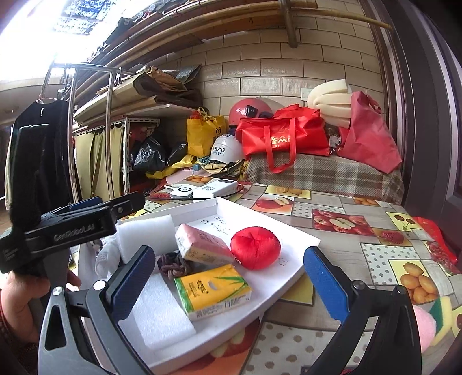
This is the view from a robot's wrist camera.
Operator: Against the metal clothes rail @ (107, 129), is the pink tissue pack @ (201, 245) positioned right or left in this shot?
Robot: right
Operator: Would a 10 centimetres gap between the fingers be wide enough for the red round cushion @ (255, 247)?
Robot: yes
Operator: Toward which side of the frame must the metal clothes rail @ (107, 129) be moved to get to the yellow tissue pack @ (212, 290)? Say left or right.
Robot: right
Operator: Going by the picture alone, is the metal clothes rail @ (107, 129) up or down from the pink tissue pack @ (201, 245)? One word.
Robot: up
